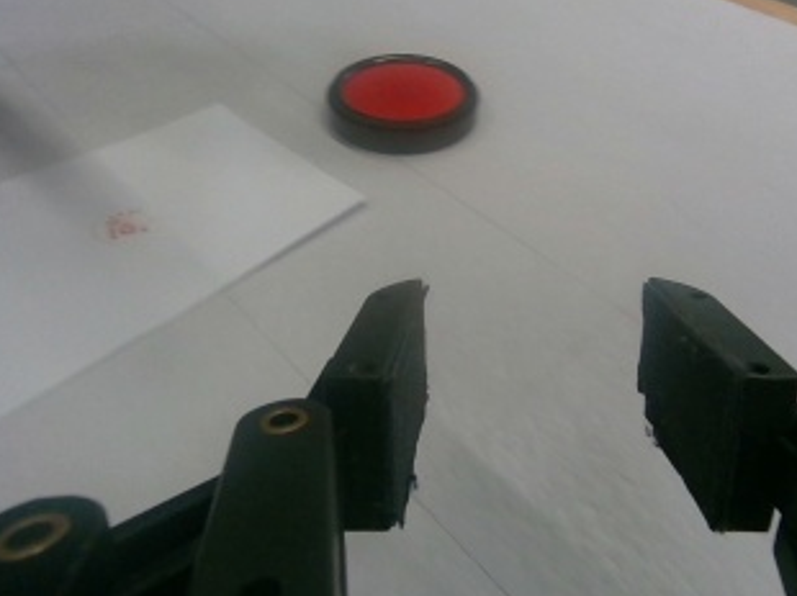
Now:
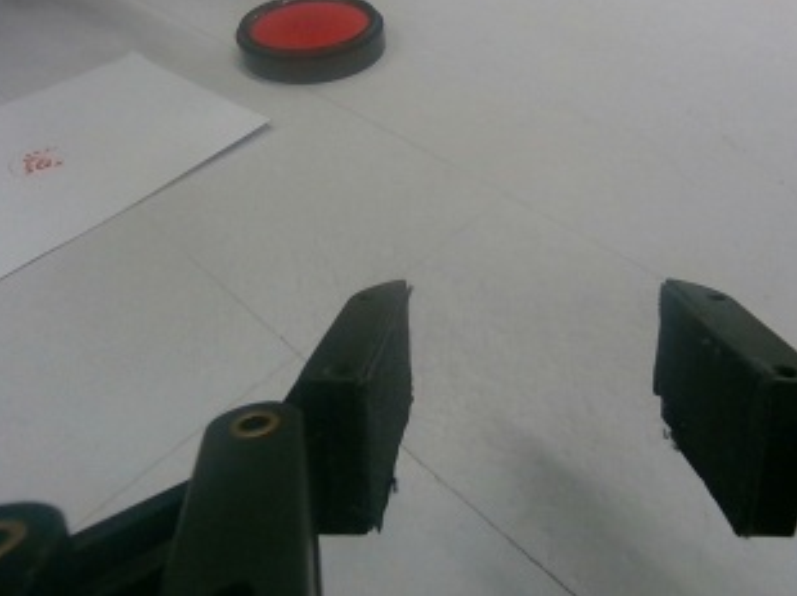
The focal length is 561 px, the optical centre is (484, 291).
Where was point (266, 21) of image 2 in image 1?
[359, 81]
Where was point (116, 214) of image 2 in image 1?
[208, 296]
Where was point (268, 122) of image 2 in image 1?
[363, 199]
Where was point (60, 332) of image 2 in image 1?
[154, 439]
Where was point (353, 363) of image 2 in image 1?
on the gripper
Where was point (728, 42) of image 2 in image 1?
out of view
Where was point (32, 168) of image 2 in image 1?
[116, 233]
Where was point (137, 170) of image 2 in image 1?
[228, 244]
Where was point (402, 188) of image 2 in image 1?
[508, 291]
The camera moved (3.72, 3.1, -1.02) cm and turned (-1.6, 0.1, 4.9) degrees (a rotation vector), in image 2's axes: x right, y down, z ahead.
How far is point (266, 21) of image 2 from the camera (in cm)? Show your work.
Match in image 1: (359, 81)
Lens distortion: small
With the camera's turn undone = (359, 81) rotated by (1.6, -0.1, -4.9) degrees = (338, 75)
Parallax in x = 338 - 266 = 72 px
Pixels from centre = 338 - 484 = -146 px
Depth = (focal length · move right - pixels from centre · move ahead) / parallax = (561 · 3.72 - (-146) · (-1.02)) / 72 = (2086.92 - 148.92) / 72 = 1938 / 72 = 26.9 cm
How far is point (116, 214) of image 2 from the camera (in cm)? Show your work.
Match in image 1: (208, 296)
Lens distortion: small
With the camera's turn undone = (208, 296) rotated by (1.6, -0.1, -4.9) degrees = (208, 304)
Parallax in x = 208 - 116 = 92 px
Pixels from centre = 208 - 484 = -276 px
Depth = (focal length · move right - pixels from centre · move ahead) / parallax = (561 · 3.72 - (-276) · (-1.02)) / 92 = (2086.92 - 281.52) / 92 = 1805.4 / 92 = 19.6 cm
